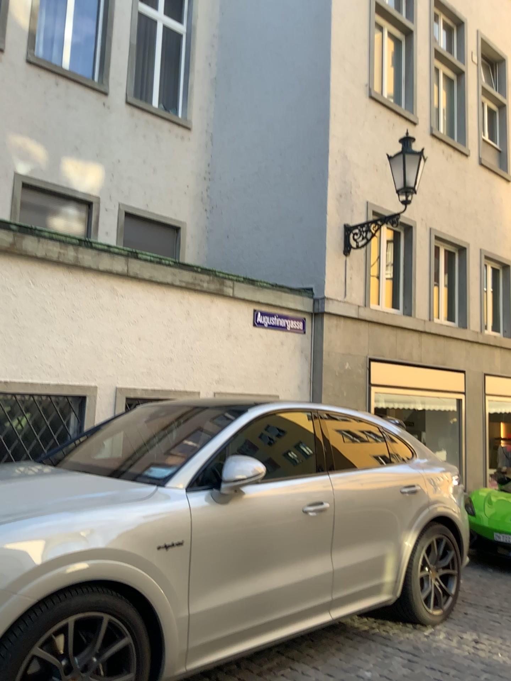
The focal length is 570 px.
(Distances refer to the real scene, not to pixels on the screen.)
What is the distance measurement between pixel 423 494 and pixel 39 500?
2793 mm

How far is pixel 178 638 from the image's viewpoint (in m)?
2.69

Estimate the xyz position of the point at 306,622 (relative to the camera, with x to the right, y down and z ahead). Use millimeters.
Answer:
(301, 1687, 3299)

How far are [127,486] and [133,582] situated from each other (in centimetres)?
52

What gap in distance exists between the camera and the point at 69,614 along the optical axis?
91.7 inches

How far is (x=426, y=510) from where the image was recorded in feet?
14.0

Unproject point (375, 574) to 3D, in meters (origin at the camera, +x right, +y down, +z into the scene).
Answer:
(0.81, 1.62, 3.80)

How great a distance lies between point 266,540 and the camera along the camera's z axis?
315cm

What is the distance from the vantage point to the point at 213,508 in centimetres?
293

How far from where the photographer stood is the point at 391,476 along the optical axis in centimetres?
406

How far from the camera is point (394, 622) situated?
4172mm

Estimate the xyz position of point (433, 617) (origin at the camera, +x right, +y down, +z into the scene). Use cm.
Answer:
(133, 210, 419)

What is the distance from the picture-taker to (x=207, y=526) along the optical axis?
9.46 ft

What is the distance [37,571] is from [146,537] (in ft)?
1.69

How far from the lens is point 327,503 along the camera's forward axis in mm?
3527
